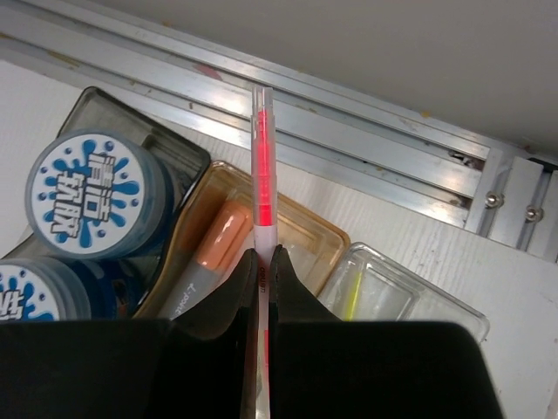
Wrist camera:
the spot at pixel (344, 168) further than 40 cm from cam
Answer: no
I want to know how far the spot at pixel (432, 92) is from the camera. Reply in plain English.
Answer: It's about 24.8 cm away.
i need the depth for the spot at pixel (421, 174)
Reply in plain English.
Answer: About 25.6 cm.
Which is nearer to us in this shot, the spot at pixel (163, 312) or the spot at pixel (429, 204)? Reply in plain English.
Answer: I'd say the spot at pixel (163, 312).
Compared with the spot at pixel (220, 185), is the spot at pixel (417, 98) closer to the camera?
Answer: no
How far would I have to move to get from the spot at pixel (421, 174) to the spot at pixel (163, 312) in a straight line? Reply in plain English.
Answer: Around 20.5 cm.
